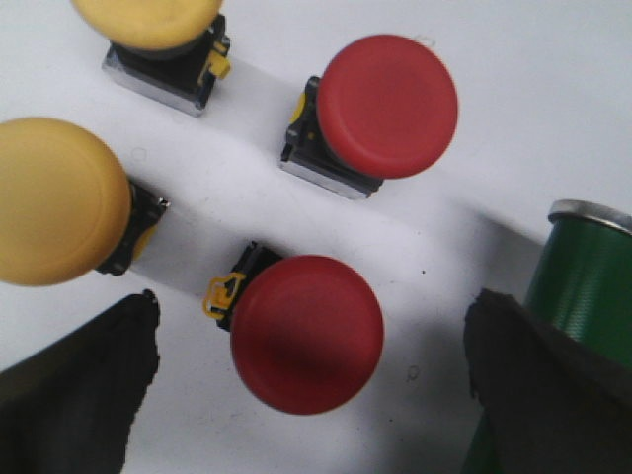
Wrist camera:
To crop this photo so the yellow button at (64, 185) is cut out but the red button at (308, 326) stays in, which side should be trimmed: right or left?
left
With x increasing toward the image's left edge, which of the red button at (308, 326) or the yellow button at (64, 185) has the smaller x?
the red button
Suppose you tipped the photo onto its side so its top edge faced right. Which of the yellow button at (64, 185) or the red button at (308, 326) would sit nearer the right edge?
the yellow button
